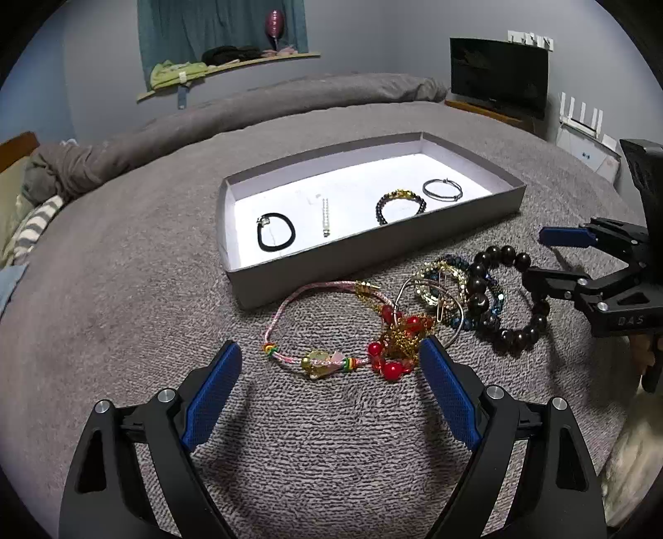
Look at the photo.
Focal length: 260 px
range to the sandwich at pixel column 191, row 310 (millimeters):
Not in the image
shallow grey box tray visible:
Yes
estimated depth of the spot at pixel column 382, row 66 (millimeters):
1904
